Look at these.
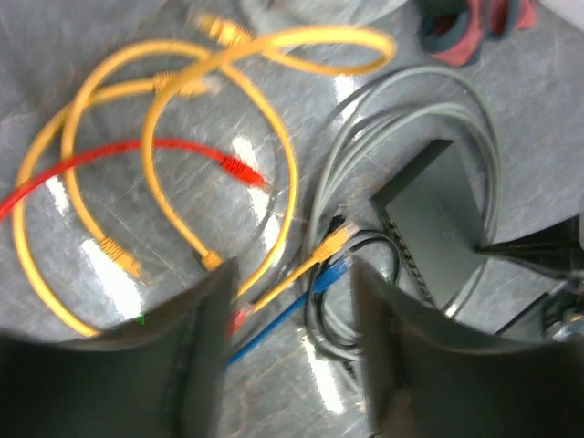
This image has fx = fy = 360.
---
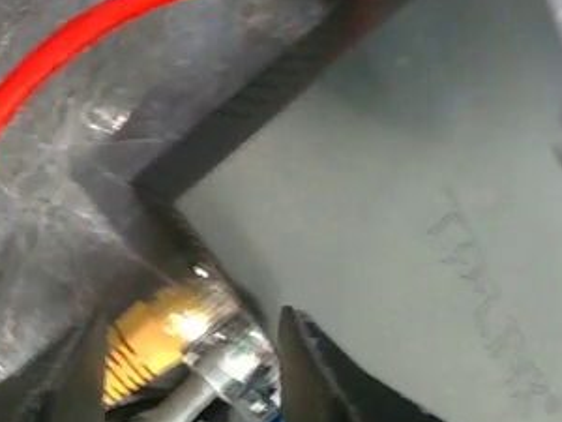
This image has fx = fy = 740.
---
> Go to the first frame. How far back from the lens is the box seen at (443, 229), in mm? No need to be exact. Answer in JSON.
{"estimate_mm": 361}
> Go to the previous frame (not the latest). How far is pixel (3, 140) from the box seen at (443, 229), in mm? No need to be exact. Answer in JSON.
{"estimate_mm": 358}
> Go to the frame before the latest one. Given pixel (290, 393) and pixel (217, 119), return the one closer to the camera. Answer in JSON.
{"estimate": "pixel (217, 119)"}
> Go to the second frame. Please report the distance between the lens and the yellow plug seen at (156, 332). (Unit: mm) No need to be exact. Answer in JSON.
{"estimate_mm": 156}
